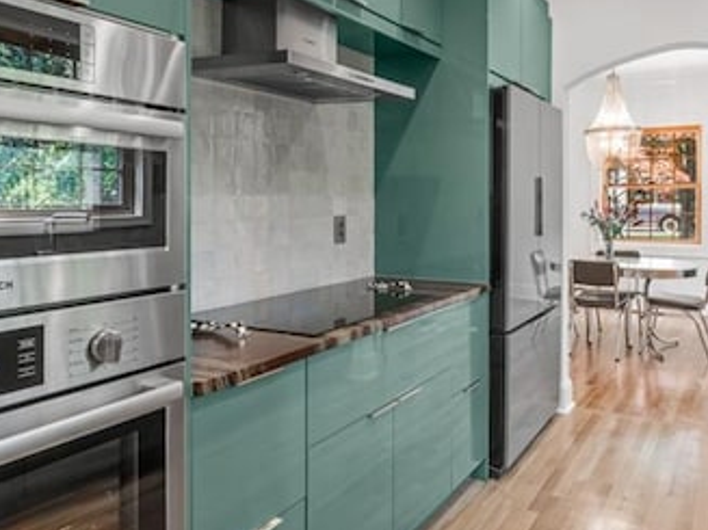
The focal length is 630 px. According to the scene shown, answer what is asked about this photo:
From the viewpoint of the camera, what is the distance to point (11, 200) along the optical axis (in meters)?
1.11

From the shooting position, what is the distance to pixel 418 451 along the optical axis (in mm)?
2386

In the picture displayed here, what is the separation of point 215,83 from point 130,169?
1.07m

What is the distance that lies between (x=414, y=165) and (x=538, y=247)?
0.83 m

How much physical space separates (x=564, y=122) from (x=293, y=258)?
6.48ft

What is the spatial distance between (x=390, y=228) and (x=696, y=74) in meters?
5.43

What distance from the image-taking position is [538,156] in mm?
3222

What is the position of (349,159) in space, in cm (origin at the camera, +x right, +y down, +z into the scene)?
(-1, -50, 294)

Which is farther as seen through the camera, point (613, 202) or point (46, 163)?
point (613, 202)

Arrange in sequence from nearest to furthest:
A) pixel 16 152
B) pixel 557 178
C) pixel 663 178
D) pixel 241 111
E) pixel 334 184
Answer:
1. pixel 16 152
2. pixel 241 111
3. pixel 334 184
4. pixel 557 178
5. pixel 663 178

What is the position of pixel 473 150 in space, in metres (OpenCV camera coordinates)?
(0.56, -0.53, 2.82)

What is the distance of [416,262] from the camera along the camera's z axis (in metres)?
3.04

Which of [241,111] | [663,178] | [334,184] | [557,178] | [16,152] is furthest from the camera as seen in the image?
[663,178]

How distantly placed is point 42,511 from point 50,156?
621mm

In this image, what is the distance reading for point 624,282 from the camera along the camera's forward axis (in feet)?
23.1

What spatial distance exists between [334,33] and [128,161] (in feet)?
4.06

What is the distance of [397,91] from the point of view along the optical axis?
7.58ft

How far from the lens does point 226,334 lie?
192 cm

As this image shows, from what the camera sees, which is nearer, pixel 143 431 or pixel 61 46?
pixel 61 46

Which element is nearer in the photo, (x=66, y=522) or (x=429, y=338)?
(x=66, y=522)

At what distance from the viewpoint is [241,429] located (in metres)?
1.60

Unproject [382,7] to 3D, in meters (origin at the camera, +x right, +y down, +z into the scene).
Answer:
(0.12, -1.01, 2.39)

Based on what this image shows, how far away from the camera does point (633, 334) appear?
6027 millimetres
